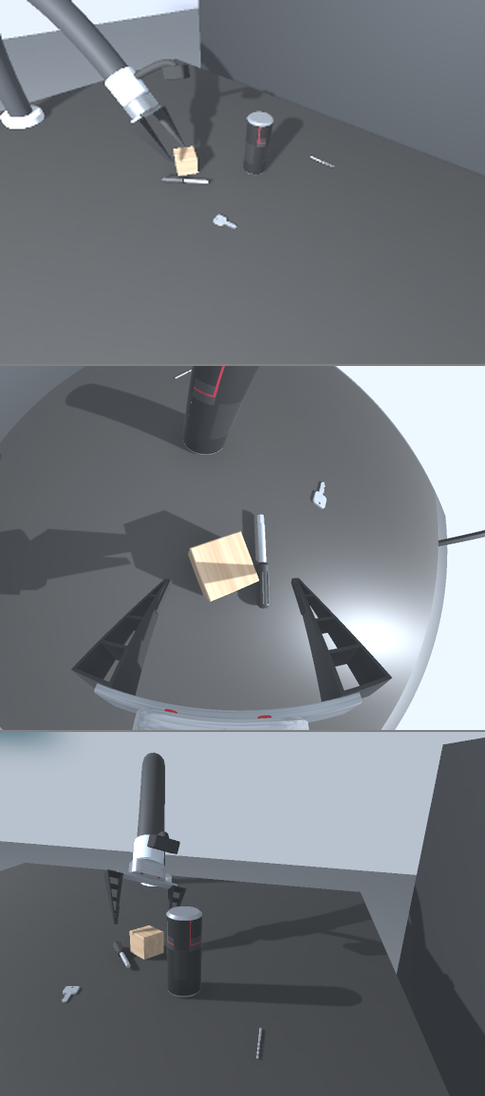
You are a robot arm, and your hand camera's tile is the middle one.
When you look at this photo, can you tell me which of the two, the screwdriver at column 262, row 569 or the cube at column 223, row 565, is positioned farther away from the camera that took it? The screwdriver.
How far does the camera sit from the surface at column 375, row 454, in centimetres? About 34.1 centimetres.
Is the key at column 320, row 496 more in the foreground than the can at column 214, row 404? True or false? False.
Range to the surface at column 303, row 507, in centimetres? About 23.5 centimetres.
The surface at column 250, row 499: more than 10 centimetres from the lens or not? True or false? True.
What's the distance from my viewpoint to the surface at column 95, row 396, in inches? About 6.4 inches.
